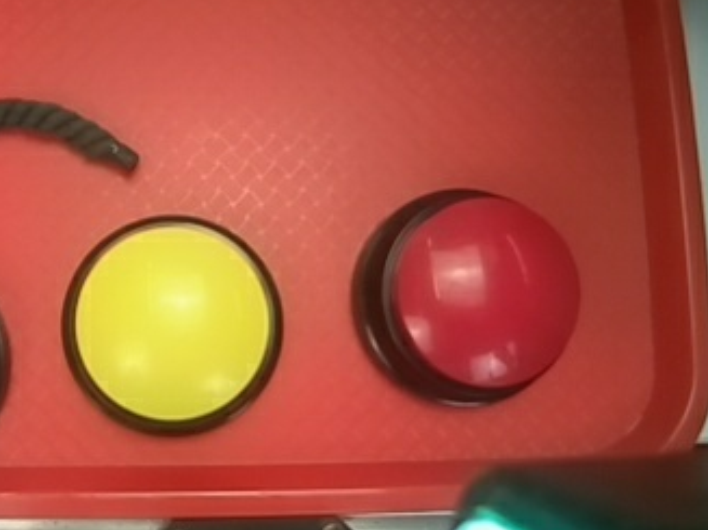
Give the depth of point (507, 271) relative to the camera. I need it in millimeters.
~283 millimeters
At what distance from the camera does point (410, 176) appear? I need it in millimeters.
~315 millimeters
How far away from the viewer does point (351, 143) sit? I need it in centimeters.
~31.2 centimeters
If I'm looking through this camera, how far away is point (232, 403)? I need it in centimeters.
~25.8 centimeters
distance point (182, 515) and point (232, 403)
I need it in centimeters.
~4.9 centimeters
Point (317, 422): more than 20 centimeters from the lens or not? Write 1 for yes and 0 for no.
1
